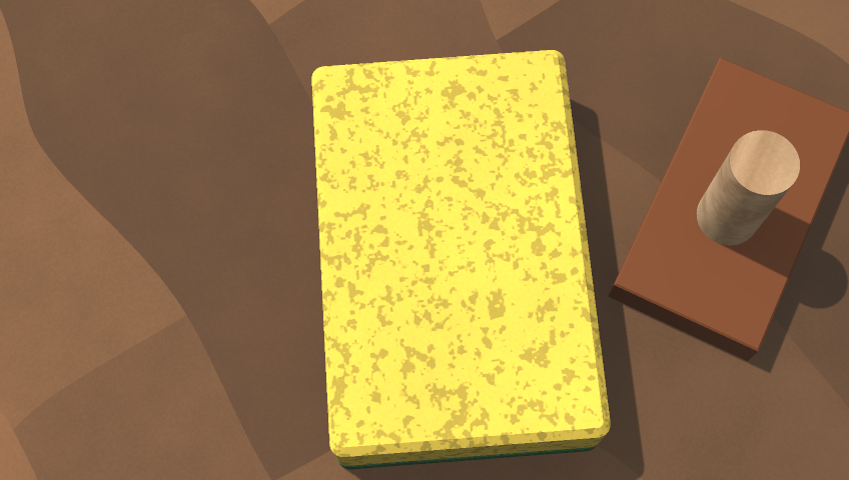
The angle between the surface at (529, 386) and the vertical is 90 deg.
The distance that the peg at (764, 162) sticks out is 4 cm.
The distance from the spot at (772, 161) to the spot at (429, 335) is 9 cm.
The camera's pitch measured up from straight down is 19 deg.
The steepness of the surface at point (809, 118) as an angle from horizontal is 0 deg.
